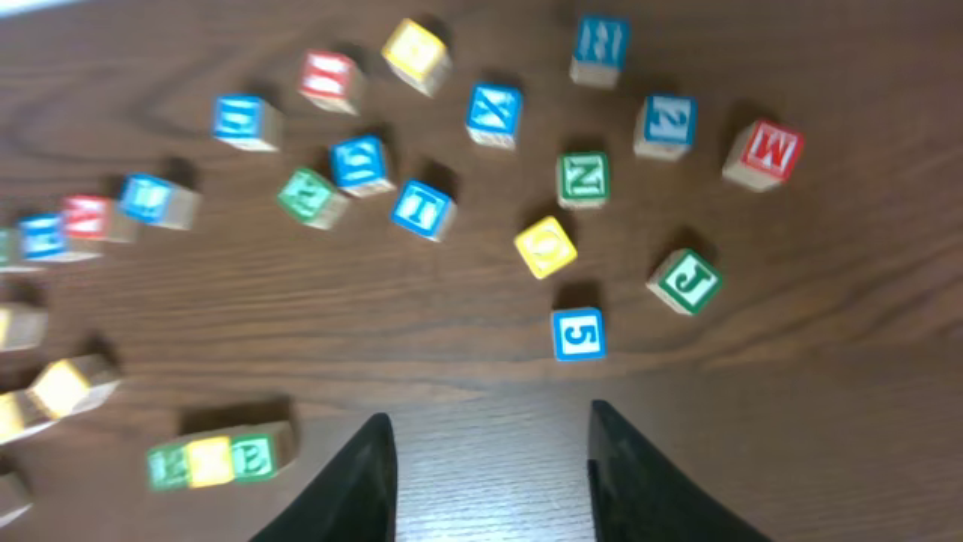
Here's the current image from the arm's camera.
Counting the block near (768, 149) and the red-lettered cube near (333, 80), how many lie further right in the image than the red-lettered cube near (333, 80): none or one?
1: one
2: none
1
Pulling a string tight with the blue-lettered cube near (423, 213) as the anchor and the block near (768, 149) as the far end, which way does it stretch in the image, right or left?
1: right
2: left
1
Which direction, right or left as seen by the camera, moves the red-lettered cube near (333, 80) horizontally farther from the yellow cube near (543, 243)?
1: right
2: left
2
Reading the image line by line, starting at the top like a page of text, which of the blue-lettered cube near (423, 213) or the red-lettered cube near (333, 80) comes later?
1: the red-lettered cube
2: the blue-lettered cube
2
